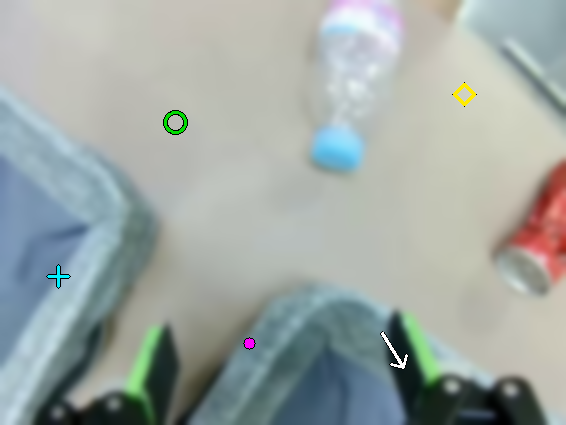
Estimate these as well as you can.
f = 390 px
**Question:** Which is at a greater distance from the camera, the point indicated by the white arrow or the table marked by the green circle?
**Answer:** the table marked by the green circle

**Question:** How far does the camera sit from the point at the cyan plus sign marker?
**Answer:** 21.8 cm

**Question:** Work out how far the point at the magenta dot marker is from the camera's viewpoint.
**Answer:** 21.0 cm

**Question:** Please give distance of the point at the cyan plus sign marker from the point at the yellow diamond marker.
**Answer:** 33.9 cm

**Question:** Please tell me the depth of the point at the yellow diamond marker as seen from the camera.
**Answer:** 30.1 cm

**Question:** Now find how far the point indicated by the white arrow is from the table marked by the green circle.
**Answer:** 21.1 cm

